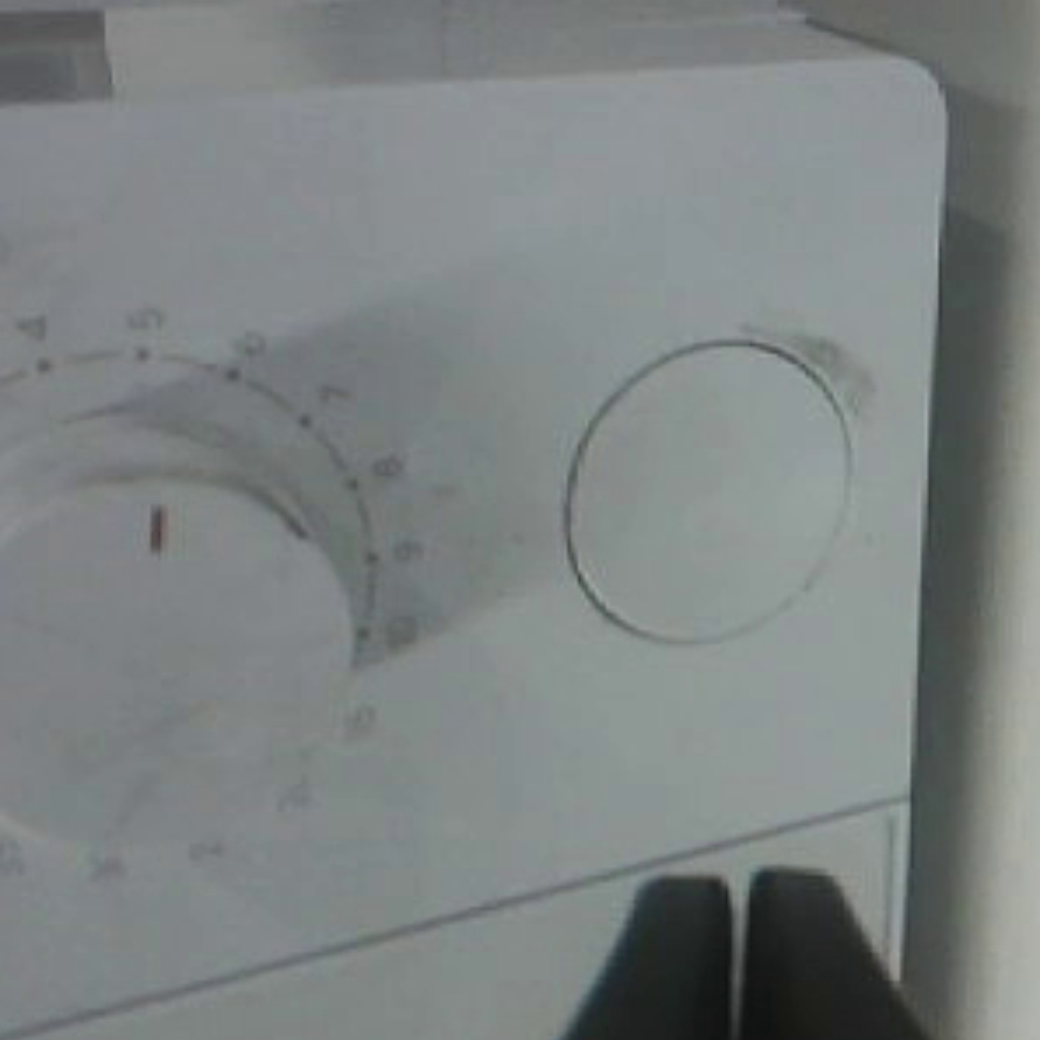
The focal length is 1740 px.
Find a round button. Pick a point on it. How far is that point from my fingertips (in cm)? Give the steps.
Where the fingertips would meet: at (723, 1002), depth: about 12.0 cm
Round button: at (709, 488), depth: about 19.4 cm
Forward = object depth - fingertip depth = 19.4 - 12.0 = 7.4 cm
Right of the fingertips: about -0.1 cm
Down from the fingertips: about -3.8 cm
Straight-line distance = sqrt(forward^2 + right^2 + down^2) = sqrt(7.4^2 + (-0.1)^2 + (-3.8)^2) = 8.3 cm
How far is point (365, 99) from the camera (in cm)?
16.3
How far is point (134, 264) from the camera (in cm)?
16.0
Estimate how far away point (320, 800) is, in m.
0.187
